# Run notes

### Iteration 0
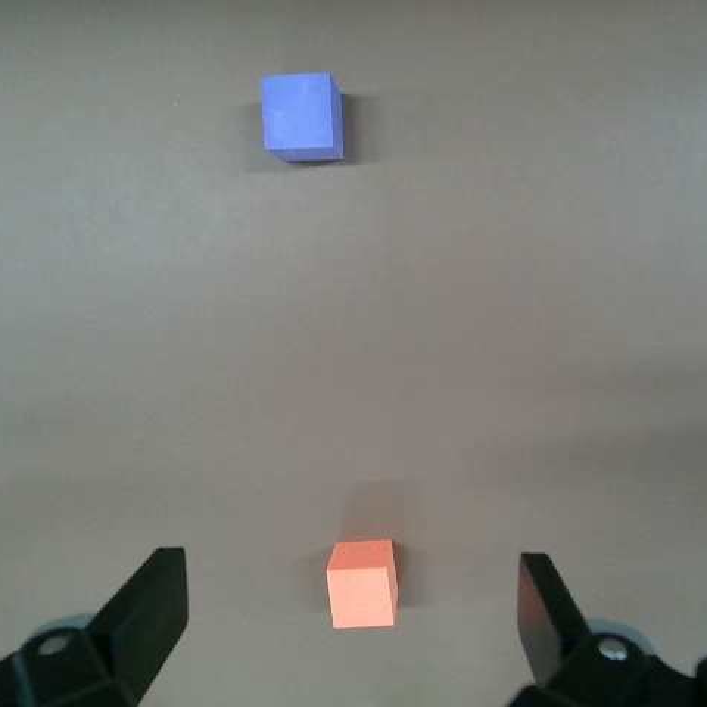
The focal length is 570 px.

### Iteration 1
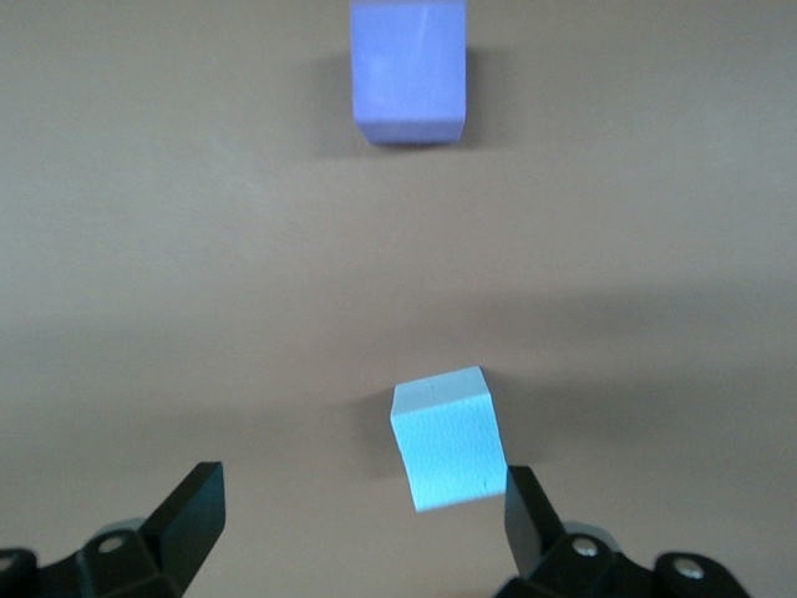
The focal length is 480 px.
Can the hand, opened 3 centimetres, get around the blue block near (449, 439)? No.
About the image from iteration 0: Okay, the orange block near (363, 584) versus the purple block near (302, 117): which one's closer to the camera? purple block
